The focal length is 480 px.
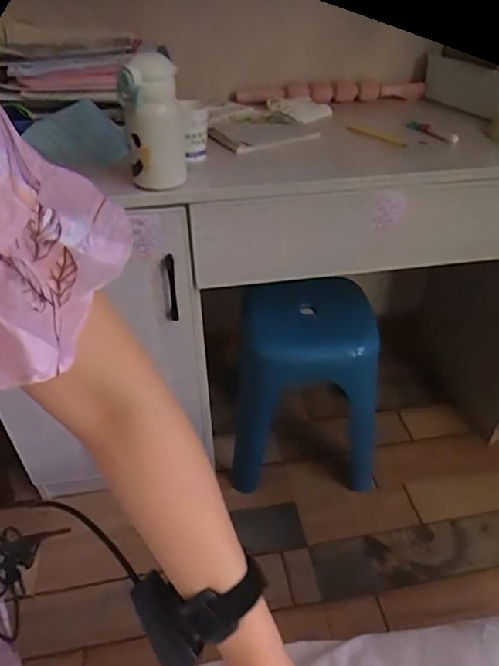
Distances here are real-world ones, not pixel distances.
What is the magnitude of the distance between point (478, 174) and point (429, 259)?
17.3 cm

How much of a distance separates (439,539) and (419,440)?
266mm

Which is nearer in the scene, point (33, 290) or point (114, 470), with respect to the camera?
point (33, 290)

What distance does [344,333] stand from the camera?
1.027 m

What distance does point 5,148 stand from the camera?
22.4 centimetres

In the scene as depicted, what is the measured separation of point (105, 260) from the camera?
26.6 centimetres

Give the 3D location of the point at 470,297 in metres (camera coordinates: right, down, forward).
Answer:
(0.510, -0.081, 1.115)

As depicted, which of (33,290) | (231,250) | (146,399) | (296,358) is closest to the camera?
(33,290)

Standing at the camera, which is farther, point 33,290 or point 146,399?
point 146,399

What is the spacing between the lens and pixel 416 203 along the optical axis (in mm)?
792

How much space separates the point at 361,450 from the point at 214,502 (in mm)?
1027

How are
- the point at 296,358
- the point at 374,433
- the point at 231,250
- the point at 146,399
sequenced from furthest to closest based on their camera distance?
the point at 374,433 > the point at 296,358 > the point at 231,250 > the point at 146,399

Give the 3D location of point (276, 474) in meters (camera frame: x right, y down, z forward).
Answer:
(0.070, 0.360, 1.225)

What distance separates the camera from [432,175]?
0.762 m

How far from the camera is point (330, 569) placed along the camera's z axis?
1054 millimetres

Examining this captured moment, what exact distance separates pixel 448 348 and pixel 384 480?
384 millimetres

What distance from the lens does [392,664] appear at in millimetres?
455

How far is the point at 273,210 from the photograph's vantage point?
0.739 meters

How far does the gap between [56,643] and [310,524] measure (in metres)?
0.578

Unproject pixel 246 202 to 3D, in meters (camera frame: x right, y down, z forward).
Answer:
(-0.005, -0.201, 0.741)

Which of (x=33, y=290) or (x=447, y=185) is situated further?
(x=447, y=185)

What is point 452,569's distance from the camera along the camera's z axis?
103.2 cm

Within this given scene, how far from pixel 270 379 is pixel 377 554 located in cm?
55.4
